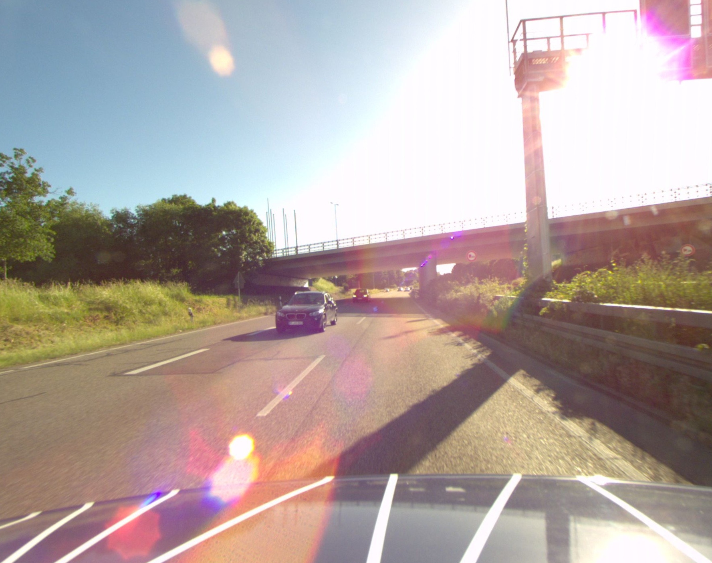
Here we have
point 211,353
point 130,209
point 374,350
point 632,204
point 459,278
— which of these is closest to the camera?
point 374,350

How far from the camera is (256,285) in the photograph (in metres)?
51.8

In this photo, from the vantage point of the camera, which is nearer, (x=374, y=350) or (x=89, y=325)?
(x=374, y=350)

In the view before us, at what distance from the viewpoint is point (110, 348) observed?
12655 millimetres

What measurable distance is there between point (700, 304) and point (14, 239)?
2612 cm

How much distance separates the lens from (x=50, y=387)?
24.9 ft

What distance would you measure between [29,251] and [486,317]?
2242 cm

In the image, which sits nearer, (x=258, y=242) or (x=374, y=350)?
(x=374, y=350)

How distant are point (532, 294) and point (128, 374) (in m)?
10.2

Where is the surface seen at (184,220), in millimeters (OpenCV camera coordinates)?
(-20462, -7258, 47084)

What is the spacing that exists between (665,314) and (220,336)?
45.7 feet

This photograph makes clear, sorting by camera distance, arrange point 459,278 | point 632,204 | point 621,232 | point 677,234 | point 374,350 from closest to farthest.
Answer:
1. point 374,350
2. point 459,278
3. point 632,204
4. point 677,234
5. point 621,232

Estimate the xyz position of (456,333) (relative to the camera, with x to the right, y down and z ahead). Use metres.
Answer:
(3.48, 1.79, 12.08)

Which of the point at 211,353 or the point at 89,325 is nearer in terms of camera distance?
the point at 211,353

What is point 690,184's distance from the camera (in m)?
26.8

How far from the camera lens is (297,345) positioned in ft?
37.3

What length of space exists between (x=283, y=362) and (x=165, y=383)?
2.43 meters

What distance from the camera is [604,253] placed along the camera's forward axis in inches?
1800

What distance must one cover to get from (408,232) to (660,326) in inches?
1514

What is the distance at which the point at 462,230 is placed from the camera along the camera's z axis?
121 feet

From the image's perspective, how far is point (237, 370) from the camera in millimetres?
8071

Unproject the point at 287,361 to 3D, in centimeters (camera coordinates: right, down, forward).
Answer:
(-156, 192, 884)

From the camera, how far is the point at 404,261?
57.9m
